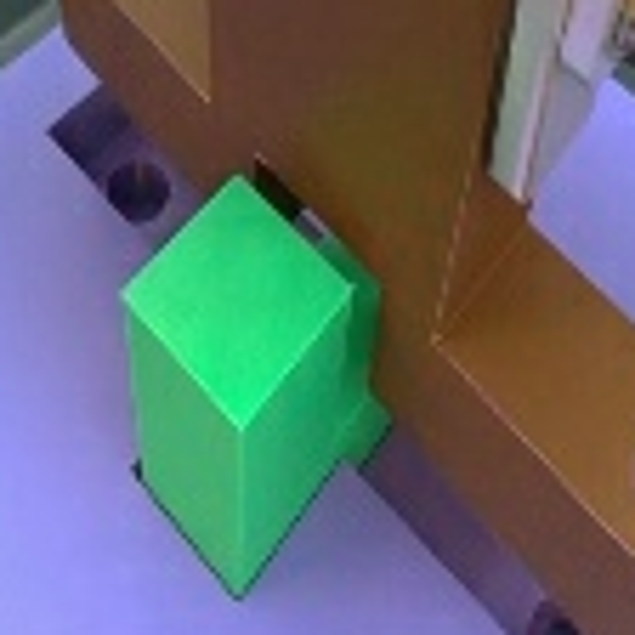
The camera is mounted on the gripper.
Question: At what distance from the camera does pixel x=416, y=501 appear, in mm? No need to be exact. Answer in a sentence.
Answer: The camera is 228 millimetres from pixel x=416, y=501.

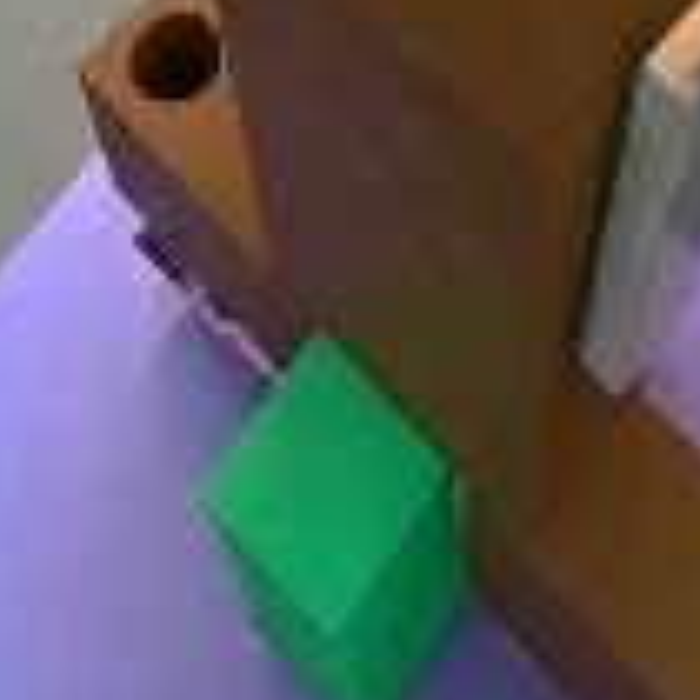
Question: At what distance from the camera does pixel x=190, y=236 appear, in mm? No need to be exact. Answer in a sentence.
Answer: The camera is 233 millimetres from pixel x=190, y=236.

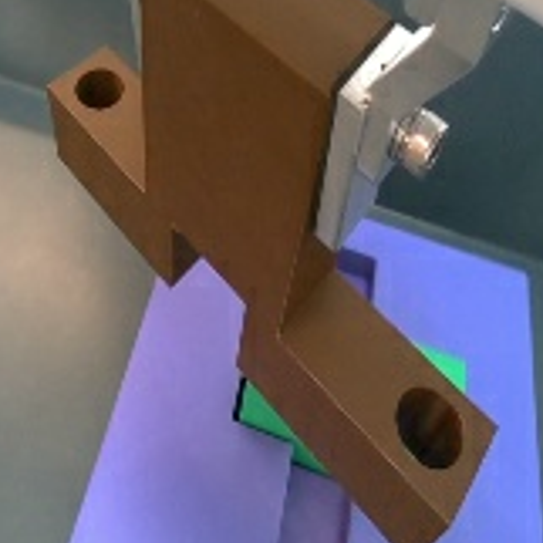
Question: At what distance from the camera does pixel x=156, y=453 appear, in mm? No need to be exact. Answer in a sentence.
Answer: The camera is 277 millimetres from pixel x=156, y=453.

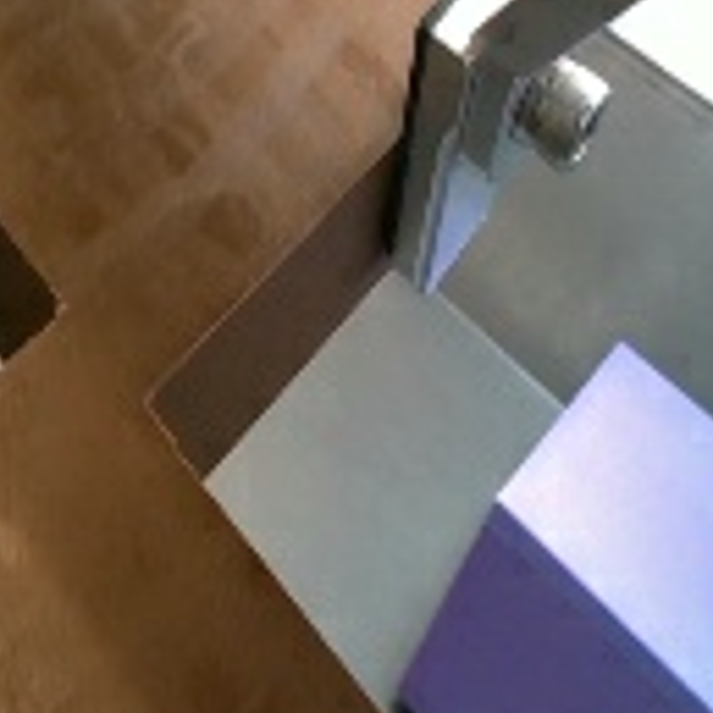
Question: At what distance from the camera does pixel x=245, y=616 appear, in mm? No need to be exact. Answer in a sentence.
Answer: The camera is 81 millimetres from pixel x=245, y=616.

